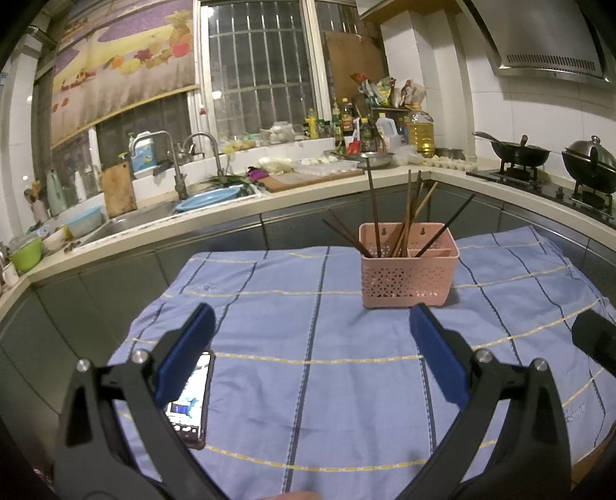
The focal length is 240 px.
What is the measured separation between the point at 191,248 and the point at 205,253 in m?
0.109

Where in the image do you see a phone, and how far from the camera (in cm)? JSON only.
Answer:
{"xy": [193, 400], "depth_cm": 24.3}

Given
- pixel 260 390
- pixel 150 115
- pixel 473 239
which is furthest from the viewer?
pixel 150 115

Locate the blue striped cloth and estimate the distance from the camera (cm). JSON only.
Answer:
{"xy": [308, 347], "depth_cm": 33.2}

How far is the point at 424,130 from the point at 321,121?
0.588 metres

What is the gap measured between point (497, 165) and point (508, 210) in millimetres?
609

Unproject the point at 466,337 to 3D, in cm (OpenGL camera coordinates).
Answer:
(24.4, -14.8, -29.6)

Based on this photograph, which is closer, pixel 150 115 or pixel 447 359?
pixel 447 359

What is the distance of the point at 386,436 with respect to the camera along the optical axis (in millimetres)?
196

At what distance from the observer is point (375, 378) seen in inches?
10.68

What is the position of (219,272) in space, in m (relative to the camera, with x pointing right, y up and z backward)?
(-0.223, -0.070, -0.539)

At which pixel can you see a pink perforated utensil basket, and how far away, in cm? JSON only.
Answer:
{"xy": [409, 270], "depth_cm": 34.5}

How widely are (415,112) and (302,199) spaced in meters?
0.836

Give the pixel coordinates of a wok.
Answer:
(519, 154)

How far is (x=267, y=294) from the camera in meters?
0.454

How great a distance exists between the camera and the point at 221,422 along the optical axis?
220mm

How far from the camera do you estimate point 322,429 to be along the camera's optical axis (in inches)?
8.45

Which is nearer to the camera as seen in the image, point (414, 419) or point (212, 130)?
point (414, 419)

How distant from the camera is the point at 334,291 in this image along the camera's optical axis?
1.469ft

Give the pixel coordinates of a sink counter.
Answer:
[154,215]

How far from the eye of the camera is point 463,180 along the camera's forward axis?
785mm

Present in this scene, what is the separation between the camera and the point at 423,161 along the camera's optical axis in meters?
1.048
